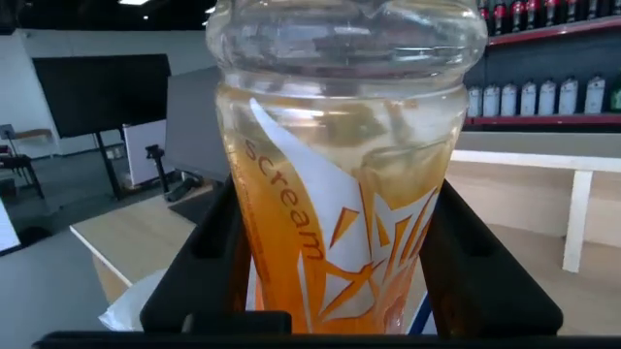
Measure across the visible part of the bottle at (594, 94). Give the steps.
Real size ≈ 18.7 cm
Edge pixels: (592, 113), (597, 75)
Apparent size = √((597 − 592)² + (113 − 75)²) = 38 px
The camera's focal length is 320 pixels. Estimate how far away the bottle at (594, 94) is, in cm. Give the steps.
Depth = focal length × real size ÷ apparent size = 320 × 18.7 ÷ 38 = 157.5 cm
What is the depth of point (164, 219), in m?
0.821
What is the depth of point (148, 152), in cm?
128.7
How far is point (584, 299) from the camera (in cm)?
37.6
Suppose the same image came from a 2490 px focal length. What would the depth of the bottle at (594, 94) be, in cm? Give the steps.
Depth = focal length × real size ÷ apparent size = 2490 × 18.7 ÷ 38 = 1225.3 cm
